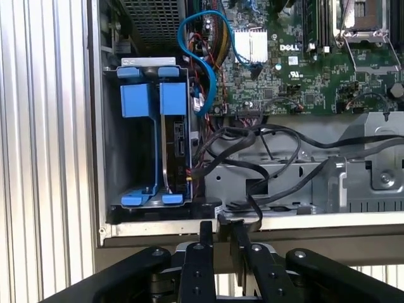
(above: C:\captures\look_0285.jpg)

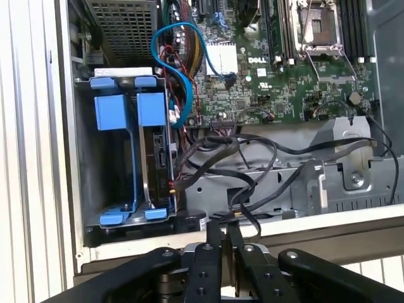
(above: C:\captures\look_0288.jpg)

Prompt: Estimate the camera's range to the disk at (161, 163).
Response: Around 20.2 cm

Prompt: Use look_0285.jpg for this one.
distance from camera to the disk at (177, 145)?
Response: Around 21.0 cm

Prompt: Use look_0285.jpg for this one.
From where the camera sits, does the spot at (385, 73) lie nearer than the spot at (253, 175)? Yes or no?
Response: No

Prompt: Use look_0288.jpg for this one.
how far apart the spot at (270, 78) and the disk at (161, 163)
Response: Around 23.9 cm

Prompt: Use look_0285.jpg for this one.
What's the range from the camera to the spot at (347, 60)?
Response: Around 35.0 cm

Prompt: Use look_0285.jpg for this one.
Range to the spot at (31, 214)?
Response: Around 34.8 cm

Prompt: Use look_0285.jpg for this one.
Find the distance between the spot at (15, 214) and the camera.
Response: Around 34.7 cm

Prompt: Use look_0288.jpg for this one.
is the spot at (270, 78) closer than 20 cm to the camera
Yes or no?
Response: No

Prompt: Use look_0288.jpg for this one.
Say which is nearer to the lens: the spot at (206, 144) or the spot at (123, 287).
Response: The spot at (123, 287)

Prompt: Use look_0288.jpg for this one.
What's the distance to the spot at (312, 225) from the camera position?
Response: Around 20.3 cm

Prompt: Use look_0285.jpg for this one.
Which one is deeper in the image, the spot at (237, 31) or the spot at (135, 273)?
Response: The spot at (237, 31)

